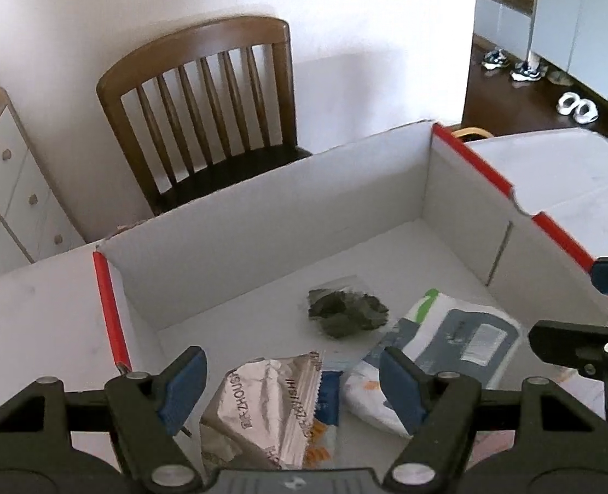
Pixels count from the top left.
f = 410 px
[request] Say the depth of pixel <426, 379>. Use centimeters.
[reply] 10
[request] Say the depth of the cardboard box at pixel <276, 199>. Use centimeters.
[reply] 30
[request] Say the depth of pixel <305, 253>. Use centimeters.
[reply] 35
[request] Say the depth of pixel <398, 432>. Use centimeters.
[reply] 24
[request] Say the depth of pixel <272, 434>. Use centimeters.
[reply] 21
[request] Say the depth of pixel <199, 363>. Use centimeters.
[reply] 12
